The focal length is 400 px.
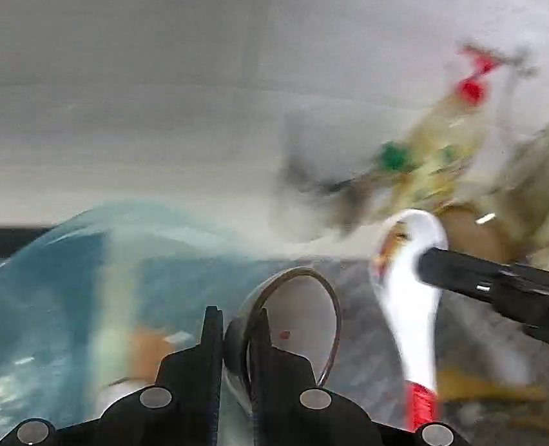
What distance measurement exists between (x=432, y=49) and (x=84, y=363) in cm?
53.0

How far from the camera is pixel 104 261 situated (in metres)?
0.398

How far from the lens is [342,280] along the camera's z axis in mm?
460

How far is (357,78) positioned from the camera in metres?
0.464

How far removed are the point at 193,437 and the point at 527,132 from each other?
0.724 m

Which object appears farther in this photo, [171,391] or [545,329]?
[545,329]

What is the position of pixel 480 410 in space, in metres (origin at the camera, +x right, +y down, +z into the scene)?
(0.237, 0.208, 0.370)

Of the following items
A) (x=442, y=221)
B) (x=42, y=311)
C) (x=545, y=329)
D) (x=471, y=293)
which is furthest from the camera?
(x=442, y=221)

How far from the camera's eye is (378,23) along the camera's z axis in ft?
1.359

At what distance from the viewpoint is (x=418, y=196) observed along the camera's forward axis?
20.00 inches

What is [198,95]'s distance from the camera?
1.427ft

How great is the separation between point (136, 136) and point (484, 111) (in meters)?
0.507

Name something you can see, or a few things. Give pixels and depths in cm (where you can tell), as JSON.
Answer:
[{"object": "blue tray", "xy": [44, 300], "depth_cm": 34.0}, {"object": "clear glass bowl", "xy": [33, 331]}, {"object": "brown-rimmed ceramic spoon", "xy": [296, 319], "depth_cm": 15.1}]

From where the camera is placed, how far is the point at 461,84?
0.436 meters

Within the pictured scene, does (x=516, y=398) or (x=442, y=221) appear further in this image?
(x=442, y=221)

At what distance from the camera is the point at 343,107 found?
0.490 metres

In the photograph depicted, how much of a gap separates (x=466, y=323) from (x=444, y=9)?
0.391m

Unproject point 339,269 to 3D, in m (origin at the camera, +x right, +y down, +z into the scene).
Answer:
(0.078, 0.055, 0.470)
